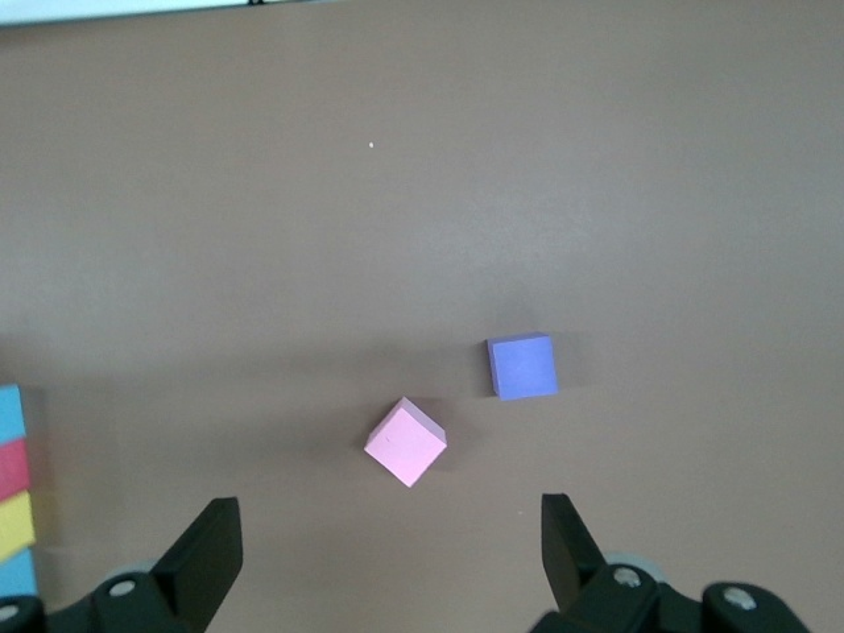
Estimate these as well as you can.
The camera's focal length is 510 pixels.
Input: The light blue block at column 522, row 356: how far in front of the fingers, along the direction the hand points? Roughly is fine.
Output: 35 cm
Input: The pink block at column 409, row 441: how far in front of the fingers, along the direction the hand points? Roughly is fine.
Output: 35 cm
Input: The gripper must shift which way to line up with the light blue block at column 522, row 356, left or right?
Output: right
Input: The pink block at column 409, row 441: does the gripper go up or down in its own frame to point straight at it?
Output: down
